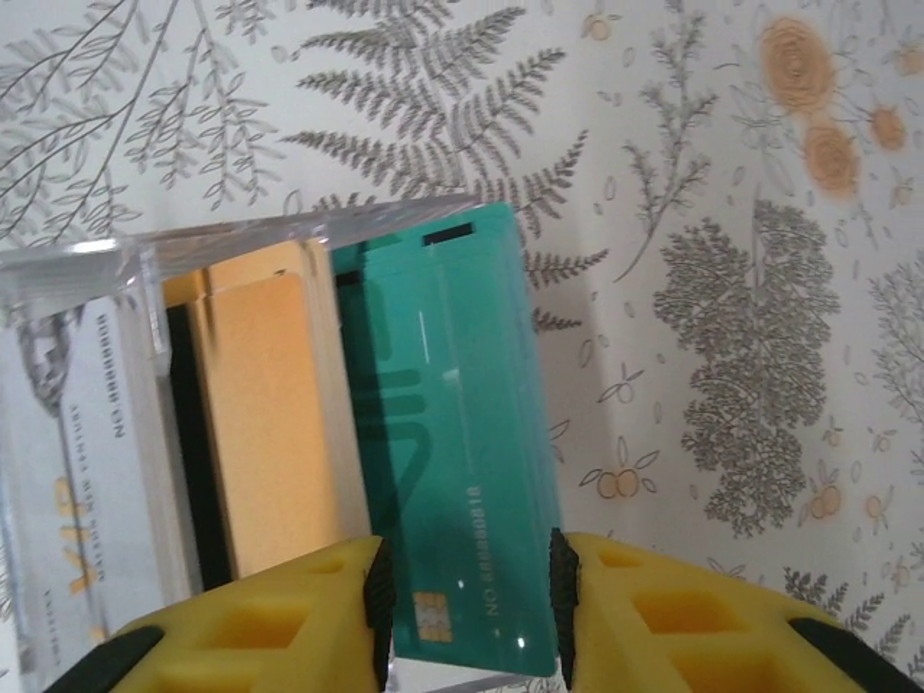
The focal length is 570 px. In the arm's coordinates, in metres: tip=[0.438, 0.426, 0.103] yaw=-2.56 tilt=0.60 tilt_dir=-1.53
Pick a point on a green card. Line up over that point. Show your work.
Green card: at (449, 419)
Where the gripper would land: (427, 522)
Error right in the picture ≈ 0.004 m
Error up in the picture ≈ 0.022 m
Picture right, in the arm's axes = (cos(yaw), sin(yaw)) = (cos(-2.56), sin(-2.56)) = (-0.836, -0.549)
Picture up, in the arm's axes = (-sin(yaw), cos(yaw)) = (0.549, -0.836)
Move = error right × picture right + error up × picture up = 0.004 × (-0.836, -0.549) + 0.022 × (0.549, -0.836) = (0.009, -0.021) m
Target = tip + move = (0.438, 0.426) + (0.009, -0.021) = (0.447, 0.405) m
Distance to move = √(0.009² + (-0.021)²) = 0.023 m
Lined up before the move (within 0.02 m)? 0.023 ≥ 0.02, so no
